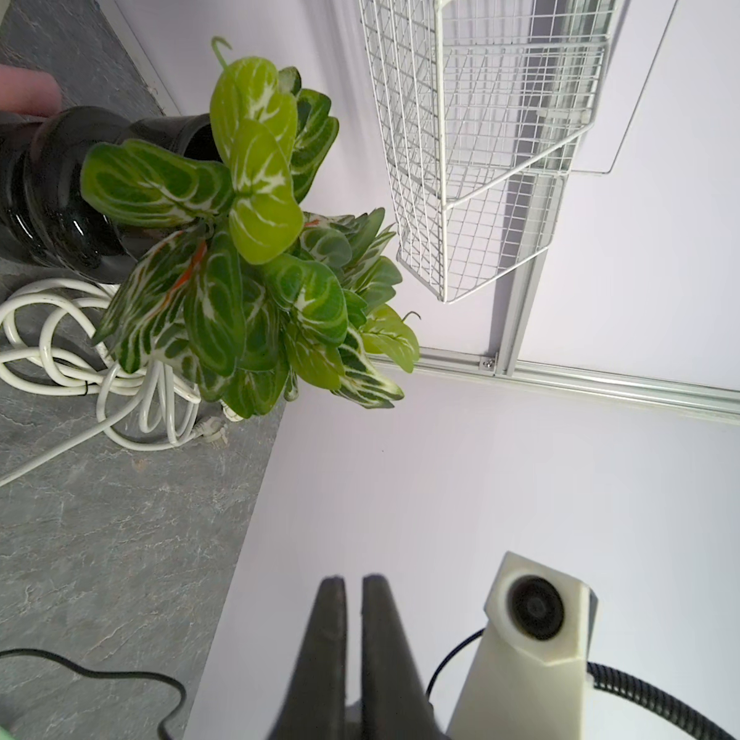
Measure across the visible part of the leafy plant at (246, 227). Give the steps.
Physical size: about 15.1 cm
Edge pixels: (232, 62), (262, 413)
Apparent size = sqrt((262 - 232)^2 + (413 - 62)^2) = 352 px
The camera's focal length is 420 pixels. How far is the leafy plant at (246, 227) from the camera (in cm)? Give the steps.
Distance = focal length * physical size / apparent size = 420 * 15.1 / 352 = 18.0 cm
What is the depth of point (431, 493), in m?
0.728
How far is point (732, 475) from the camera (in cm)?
64.6
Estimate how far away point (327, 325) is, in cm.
17.7
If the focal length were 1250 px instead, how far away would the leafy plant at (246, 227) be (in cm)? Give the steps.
Distance = focal length * physical size / apparent size = 1250 * 15.1 / 352 = 53.6 cm
